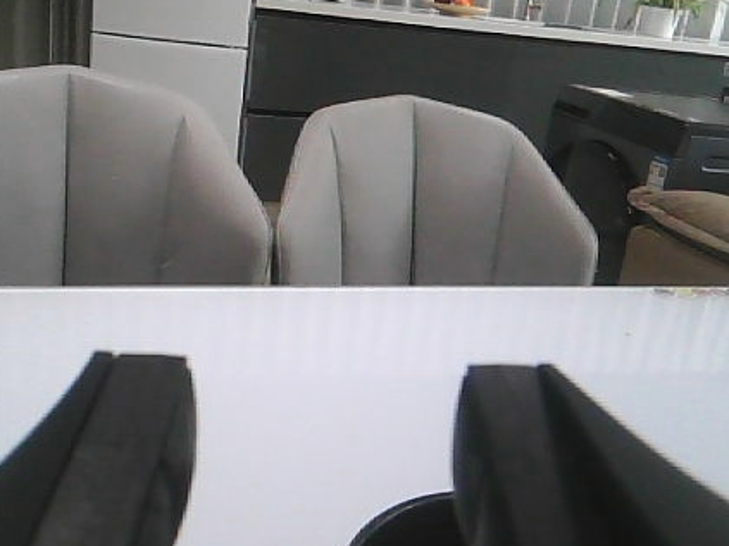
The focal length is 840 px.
How much distance separates the camera from point (445, 235)?
a. 0.67 m
b. 1.29 m
Answer:
b.
How distant is point (445, 235) from point (143, 434)?
a. 1.21 m
b. 3.04 m
c. 1.92 m
d. 0.76 m
Answer:
a.
Where along the depth axis is point (143, 434), counting from the camera?
a. 0.05 m
b. 0.10 m
Answer:
b.
